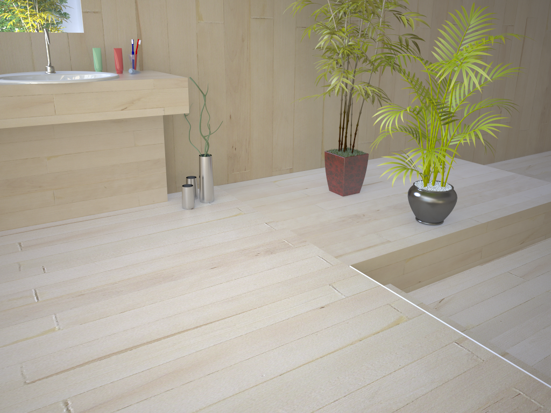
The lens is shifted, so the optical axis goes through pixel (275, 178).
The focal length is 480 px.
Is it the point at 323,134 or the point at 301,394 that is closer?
the point at 301,394

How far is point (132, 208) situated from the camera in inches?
109

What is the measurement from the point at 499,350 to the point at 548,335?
42cm

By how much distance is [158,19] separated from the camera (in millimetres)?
2737

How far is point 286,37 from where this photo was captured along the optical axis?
3.23 meters

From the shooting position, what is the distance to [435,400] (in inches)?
53.1

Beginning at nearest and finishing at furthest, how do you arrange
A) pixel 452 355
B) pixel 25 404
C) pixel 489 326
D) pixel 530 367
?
pixel 25 404 < pixel 452 355 < pixel 530 367 < pixel 489 326

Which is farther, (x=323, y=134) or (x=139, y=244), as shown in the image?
(x=323, y=134)

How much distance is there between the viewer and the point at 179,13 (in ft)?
9.17

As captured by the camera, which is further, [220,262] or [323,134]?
[323,134]

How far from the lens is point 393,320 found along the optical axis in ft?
5.65

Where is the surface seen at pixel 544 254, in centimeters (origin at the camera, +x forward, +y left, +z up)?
(287, -162, -46)

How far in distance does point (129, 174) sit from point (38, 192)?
48 centimetres

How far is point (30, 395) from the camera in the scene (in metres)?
1.35

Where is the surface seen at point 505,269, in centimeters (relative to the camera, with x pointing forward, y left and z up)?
(268, -129, -51)

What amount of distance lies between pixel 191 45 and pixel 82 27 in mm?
624

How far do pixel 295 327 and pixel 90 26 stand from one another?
1921mm

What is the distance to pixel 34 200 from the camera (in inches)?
98.3

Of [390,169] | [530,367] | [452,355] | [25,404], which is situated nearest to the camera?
[25,404]

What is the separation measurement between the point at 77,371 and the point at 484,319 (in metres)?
1.74

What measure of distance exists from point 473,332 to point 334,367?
940 millimetres

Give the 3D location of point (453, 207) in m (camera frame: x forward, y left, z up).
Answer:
(2.53, -0.95, -0.16)

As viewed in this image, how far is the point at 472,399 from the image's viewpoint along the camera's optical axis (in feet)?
4.44
